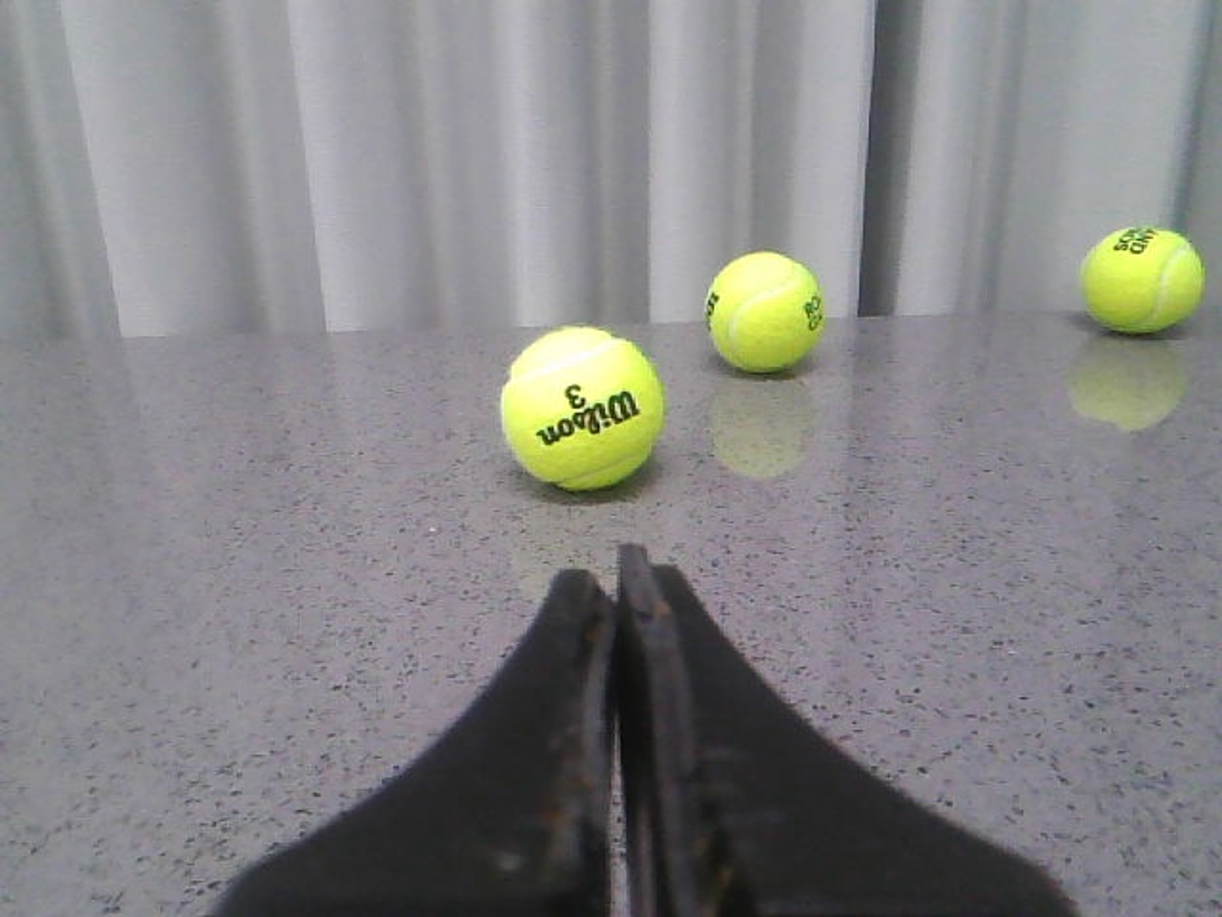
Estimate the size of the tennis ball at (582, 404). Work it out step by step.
Real span: about 6.5 cm
Edge pixels: (548, 480), (614, 336)
Span in the image = sqrt((614 - 548)^2 + (480 - 336)^2) = 158 px
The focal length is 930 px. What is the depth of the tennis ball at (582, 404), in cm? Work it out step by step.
Distance = focal length * real span / span in the image = 930 * 6.5 / 158 = 38.3 cm
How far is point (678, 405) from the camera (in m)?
0.497
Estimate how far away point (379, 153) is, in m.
0.637
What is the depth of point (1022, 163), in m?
0.662
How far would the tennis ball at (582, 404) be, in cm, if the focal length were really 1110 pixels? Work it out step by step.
Distance = focal length * real span / span in the image = 1110 * 6.5 / 158 = 45.7 cm
